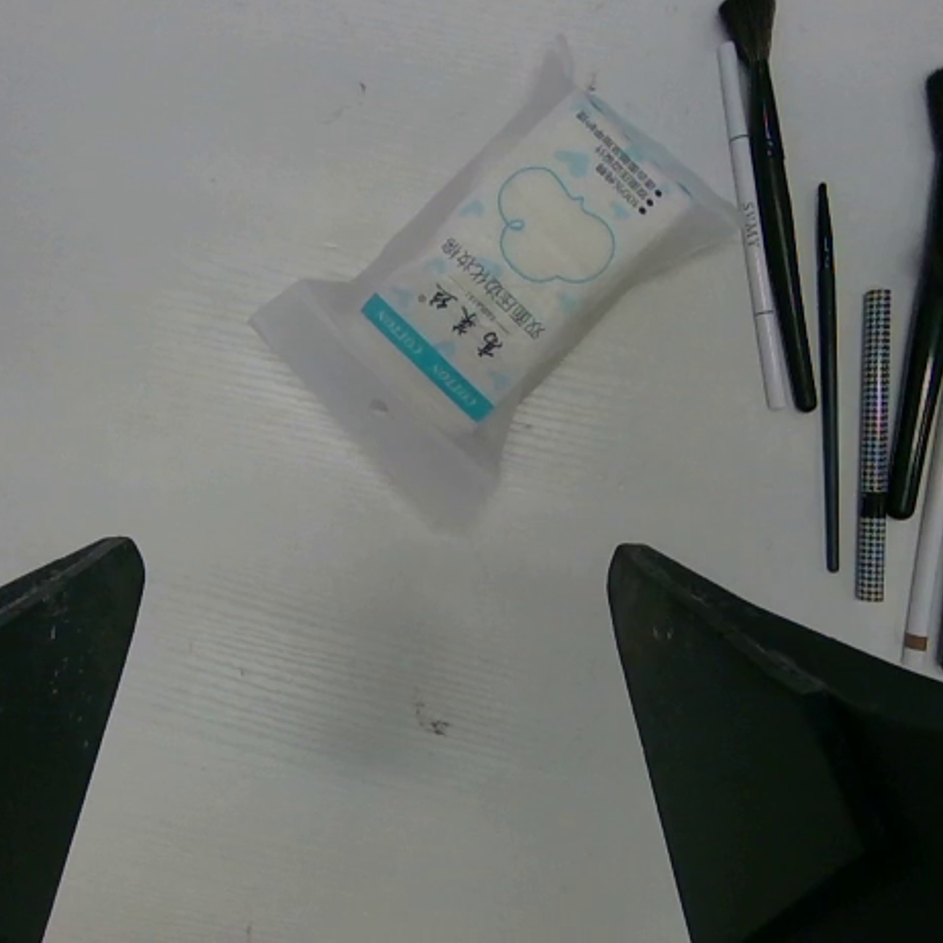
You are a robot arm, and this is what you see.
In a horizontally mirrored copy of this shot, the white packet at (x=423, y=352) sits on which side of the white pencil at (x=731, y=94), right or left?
right

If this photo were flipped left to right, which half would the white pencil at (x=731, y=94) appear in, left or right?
left

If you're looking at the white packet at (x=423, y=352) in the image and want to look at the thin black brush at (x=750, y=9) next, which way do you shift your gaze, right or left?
right

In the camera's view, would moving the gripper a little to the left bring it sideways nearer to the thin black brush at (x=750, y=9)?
no

